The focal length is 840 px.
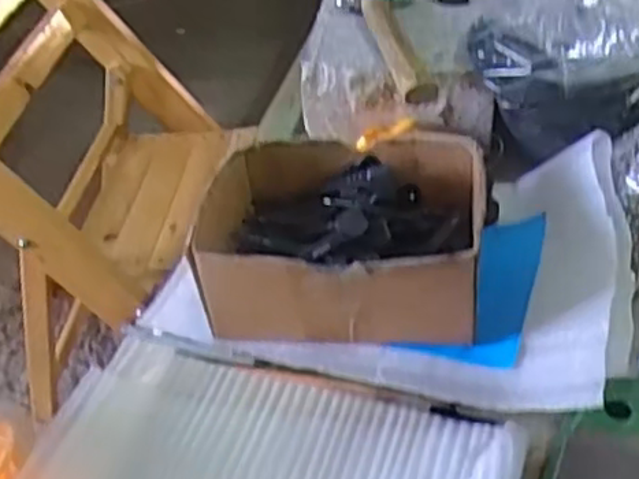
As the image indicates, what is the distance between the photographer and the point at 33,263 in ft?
2.908

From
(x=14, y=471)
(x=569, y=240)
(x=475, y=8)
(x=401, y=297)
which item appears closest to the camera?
(x=14, y=471)

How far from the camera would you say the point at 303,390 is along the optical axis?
0.472m

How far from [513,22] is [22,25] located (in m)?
0.661

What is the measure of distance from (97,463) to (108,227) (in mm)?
583

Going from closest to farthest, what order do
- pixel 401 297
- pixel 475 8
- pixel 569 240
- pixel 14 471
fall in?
pixel 14 471 → pixel 401 297 → pixel 569 240 → pixel 475 8

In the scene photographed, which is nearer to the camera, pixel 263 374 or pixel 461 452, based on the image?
pixel 461 452

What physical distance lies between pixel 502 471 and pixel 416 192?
0.195 meters

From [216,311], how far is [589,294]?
8.28 inches

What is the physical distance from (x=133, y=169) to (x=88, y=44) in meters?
0.158

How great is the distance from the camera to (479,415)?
444 mm

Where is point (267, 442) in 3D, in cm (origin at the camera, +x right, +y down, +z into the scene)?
(-2.8, 10.9, 44.9)

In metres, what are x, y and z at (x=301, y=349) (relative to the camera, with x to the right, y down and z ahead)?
(-0.010, 0.064, 0.483)

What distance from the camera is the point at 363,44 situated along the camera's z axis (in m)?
0.595

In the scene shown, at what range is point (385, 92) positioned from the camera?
585mm

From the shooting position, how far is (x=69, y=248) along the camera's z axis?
88.9 cm

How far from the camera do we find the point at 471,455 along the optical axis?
422 mm

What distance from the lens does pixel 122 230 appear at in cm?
98.5

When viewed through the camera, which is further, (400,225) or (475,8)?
(475,8)

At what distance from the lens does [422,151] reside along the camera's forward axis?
0.528 m

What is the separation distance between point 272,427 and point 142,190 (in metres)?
0.630

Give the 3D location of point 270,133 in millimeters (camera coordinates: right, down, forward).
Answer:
(-40, -87, 685)

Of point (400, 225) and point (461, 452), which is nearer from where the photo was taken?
point (461, 452)
